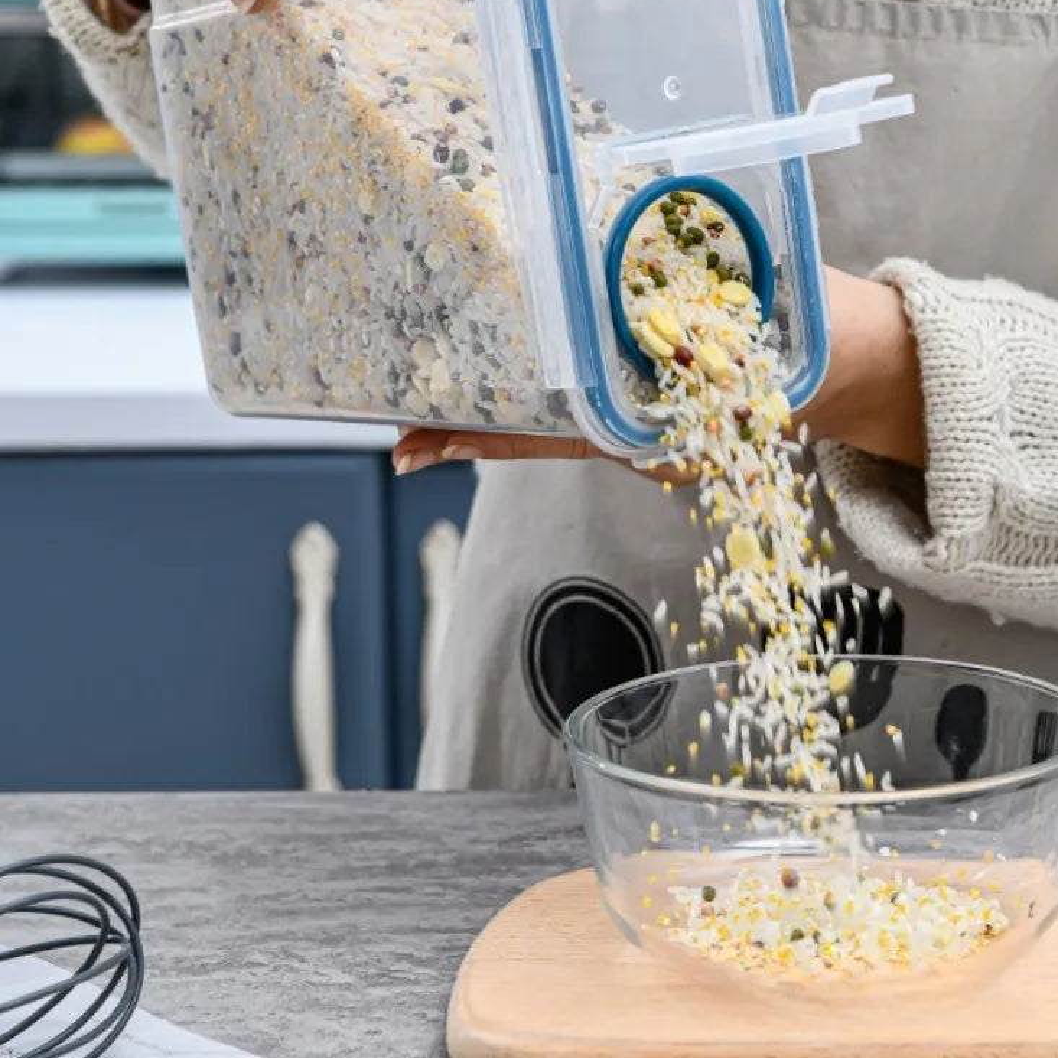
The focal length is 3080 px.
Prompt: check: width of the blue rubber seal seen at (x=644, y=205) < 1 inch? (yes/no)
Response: no

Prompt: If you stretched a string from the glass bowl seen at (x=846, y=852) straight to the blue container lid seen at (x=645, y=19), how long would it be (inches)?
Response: roughly 10.9 inches

